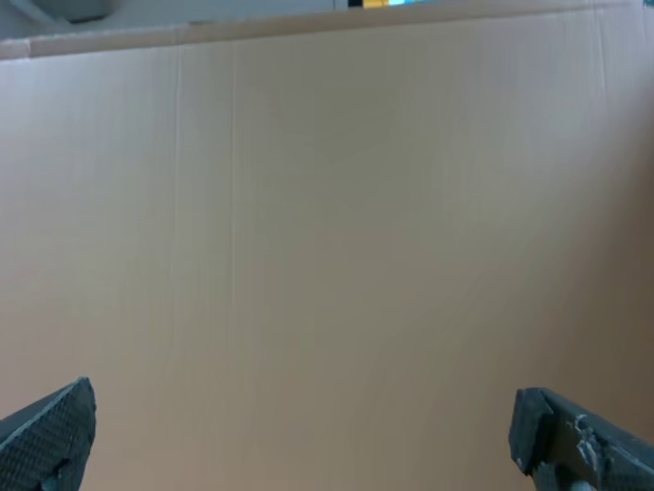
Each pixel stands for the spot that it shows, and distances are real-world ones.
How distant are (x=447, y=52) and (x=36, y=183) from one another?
2.285ft

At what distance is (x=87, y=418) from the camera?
0.093 metres

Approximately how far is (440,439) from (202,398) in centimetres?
35.2

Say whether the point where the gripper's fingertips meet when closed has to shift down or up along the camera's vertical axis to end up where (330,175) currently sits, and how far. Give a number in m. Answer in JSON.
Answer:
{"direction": "up", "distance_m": 0.140}

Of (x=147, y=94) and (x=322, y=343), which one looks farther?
(x=147, y=94)

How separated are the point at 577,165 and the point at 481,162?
0.427 ft

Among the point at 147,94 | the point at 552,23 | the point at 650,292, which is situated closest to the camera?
the point at 650,292

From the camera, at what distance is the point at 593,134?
24.97 inches

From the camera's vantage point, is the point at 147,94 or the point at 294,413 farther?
the point at 147,94

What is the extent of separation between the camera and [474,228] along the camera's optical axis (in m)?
0.640

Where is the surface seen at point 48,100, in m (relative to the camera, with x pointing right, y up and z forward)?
(-0.476, 0.248, 0.730)

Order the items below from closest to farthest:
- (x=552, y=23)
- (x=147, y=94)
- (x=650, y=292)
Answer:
(x=650, y=292) < (x=552, y=23) < (x=147, y=94)

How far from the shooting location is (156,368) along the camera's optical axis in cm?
67.3

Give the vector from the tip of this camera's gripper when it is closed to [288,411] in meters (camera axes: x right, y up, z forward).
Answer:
(-0.054, -0.209, 0.552)

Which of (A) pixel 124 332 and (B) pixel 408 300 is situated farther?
(A) pixel 124 332

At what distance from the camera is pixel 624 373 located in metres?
0.605

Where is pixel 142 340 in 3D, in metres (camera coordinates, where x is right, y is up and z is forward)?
(-0.289, -0.148, 0.679)

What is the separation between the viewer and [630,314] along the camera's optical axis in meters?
0.610

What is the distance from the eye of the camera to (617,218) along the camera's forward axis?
62.2 cm

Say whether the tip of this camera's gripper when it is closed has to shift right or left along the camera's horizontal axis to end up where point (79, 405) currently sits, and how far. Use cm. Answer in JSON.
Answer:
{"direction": "left", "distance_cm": 4.6}

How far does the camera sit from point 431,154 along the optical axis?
65.5 cm

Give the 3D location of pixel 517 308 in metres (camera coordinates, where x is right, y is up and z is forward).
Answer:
(0.264, -0.088, 0.625)

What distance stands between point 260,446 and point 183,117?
1.712 feet

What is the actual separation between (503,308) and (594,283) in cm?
12.7

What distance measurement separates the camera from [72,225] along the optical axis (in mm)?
706

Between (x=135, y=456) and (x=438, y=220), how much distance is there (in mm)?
581

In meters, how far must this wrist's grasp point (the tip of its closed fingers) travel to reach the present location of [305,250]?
0.569
